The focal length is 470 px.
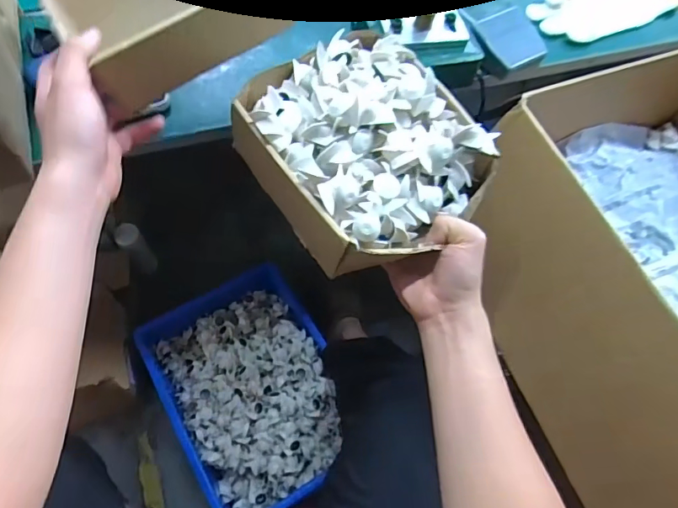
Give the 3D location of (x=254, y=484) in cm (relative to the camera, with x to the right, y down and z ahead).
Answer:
(-16.9, 45.8, 92.9)

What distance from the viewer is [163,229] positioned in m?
1.19

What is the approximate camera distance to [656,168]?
0.77m

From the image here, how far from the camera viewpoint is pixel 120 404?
104.5 centimetres

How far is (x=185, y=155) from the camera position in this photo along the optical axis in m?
1.16

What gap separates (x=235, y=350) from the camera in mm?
1008

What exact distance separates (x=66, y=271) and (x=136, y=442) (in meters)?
0.87

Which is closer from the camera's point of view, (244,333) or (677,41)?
(677,41)

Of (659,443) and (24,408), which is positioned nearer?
(24,408)

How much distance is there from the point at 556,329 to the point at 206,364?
73.8cm

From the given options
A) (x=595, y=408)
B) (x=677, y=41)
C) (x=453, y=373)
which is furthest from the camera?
(x=677, y=41)

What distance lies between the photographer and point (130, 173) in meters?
1.14

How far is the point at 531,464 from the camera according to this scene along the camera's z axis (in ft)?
1.28

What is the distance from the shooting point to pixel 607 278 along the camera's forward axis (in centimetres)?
50.4

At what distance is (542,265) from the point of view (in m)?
0.56

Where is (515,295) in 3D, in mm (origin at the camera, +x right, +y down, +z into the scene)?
(214, 51, 591)

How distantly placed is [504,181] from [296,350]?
0.58m

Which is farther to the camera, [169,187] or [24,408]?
[169,187]

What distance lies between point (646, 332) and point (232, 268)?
3.083ft

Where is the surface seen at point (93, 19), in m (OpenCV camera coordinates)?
(-0.287, -0.273, 0.539)

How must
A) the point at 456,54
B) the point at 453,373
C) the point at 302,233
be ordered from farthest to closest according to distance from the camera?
1. the point at 456,54
2. the point at 302,233
3. the point at 453,373

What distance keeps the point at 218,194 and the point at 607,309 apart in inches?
36.32

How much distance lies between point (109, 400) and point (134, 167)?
21.57 inches
